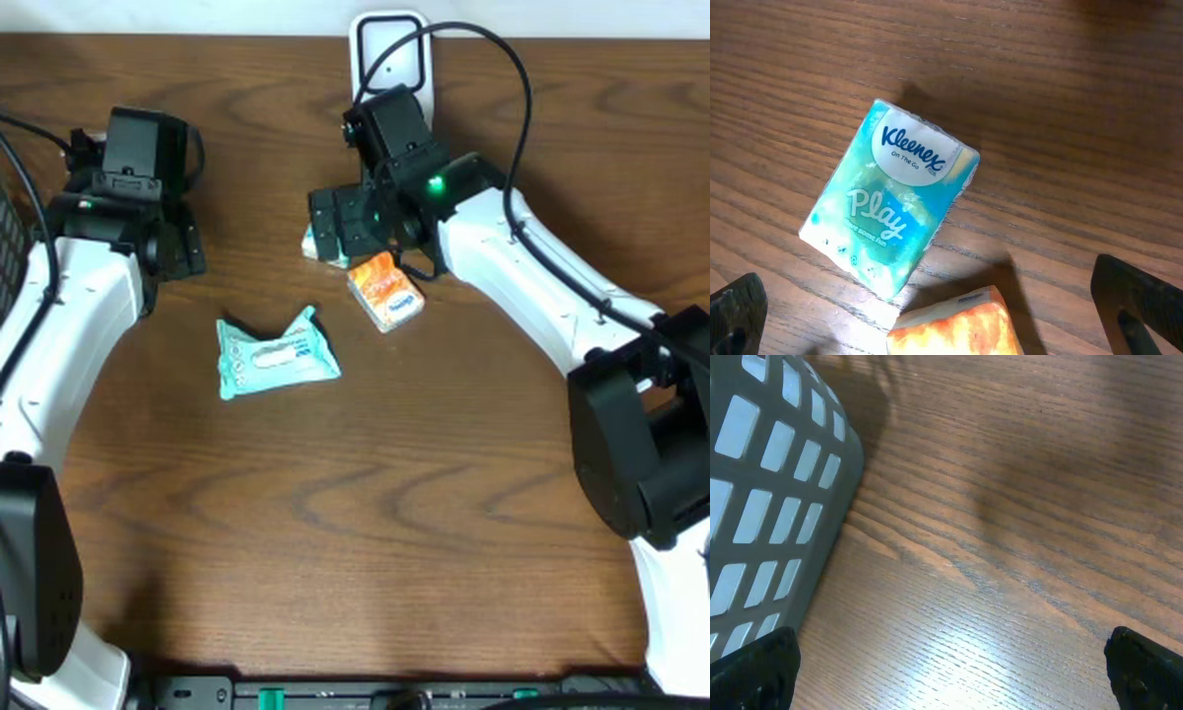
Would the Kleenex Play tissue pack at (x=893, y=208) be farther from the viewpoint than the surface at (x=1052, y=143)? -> no
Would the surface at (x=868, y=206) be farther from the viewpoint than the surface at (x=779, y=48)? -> no
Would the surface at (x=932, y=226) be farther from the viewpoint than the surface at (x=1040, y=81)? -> no
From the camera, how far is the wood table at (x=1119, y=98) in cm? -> approx. 15.2 centimetres
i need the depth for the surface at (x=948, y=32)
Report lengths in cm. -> approx. 16.0 centimetres
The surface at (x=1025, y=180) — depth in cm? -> approx. 15.5 centimetres
